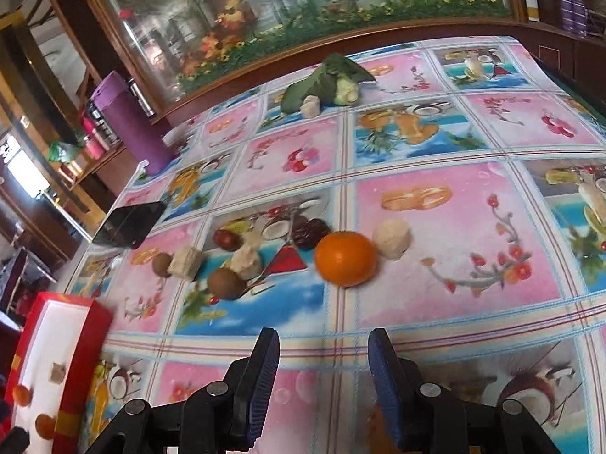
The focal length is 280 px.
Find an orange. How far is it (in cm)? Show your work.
Location: (346, 260)
Opposite edges: (314, 259), (377, 259)
Apparent size = 377 - 314 = 63 px
Actual size ≈ 3.6 cm
Depth = focal length × actual size / apparent size = 280 × 3.6 / 63 = 16.0 cm
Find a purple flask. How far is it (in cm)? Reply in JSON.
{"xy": [119, 107], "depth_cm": 34.1}
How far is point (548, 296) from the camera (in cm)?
12.2
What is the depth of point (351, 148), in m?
0.26
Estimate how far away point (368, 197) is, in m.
0.21
